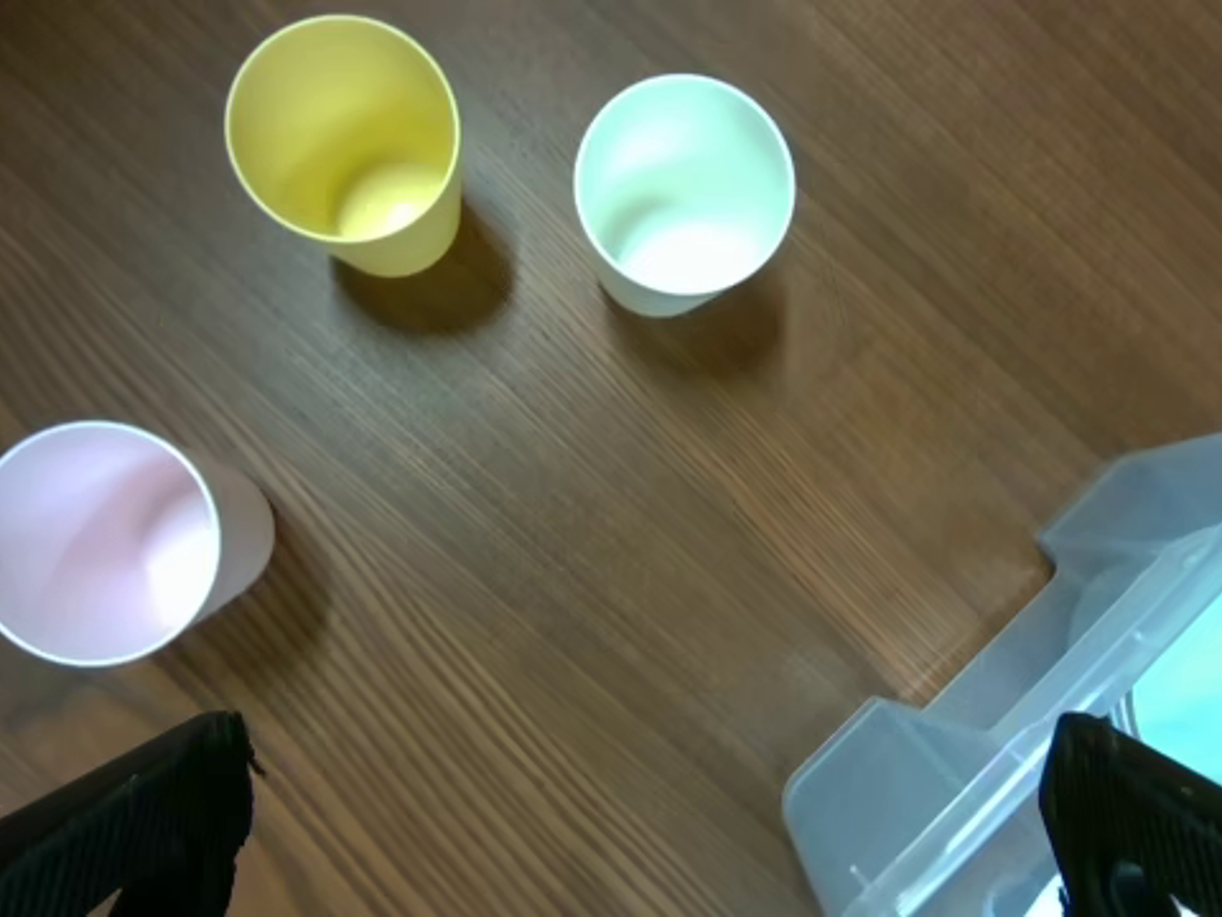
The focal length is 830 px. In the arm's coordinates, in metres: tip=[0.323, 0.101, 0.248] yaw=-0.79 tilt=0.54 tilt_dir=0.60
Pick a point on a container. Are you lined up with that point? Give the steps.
Container: at (882, 811)
Spot straight below the gripper: (586, 582)
Error right in the picture: about 0.111 m
Error up in the picture: about -0.083 m
Picture right, in the arm's axes = (cos(yaw), sin(yaw)) = (cos(-0.79), sin(-0.79)) = (0.704, -0.710)
Picture up, in the arm's axes = (-sin(yaw), cos(yaw)) = (0.710, 0.704)
Move = error right * picture right + error up * picture up = 0.111 * (0.704, -0.710) + (-0.083) * (0.710, 0.704) = (0.019, -0.137) m
New position = tip + move = (0.323, 0.101) + (0.019, -0.137) = (0.342, -0.036) m
Distance to move = sqrt(0.019^2 + (-0.137)^2) = 0.138 m
Lined up (within 0.02 m)? 0.138 >= 0.02, so no
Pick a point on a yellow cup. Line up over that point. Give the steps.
Yellow cup: at (342, 113)
Spot straight below the gripper: (586, 582)
Error right in the picture: about -0.097 m
Error up in the picture: about 0.182 m
Picture right, in the arm's axes = (cos(yaw), sin(yaw)) = (cos(-0.79), sin(-0.79)) = (0.704, -0.710)
Picture up, in the arm's axes = (-sin(yaw), cos(yaw)) = (0.710, 0.704)
Move = error right * picture right + error up * picture up = -0.097 * (0.704, -0.710) + 0.182 * (0.710, 0.704) = (0.061, 0.197) m
New position = tip + move = (0.323, 0.101) + (0.061, 0.197) = (0.384, 0.298) m
Distance to move = sqrt(0.061^2 + 0.197^2) = 0.206 m
Lined up before the move (within 0.02 m)? 0.206 >= 0.02, so no
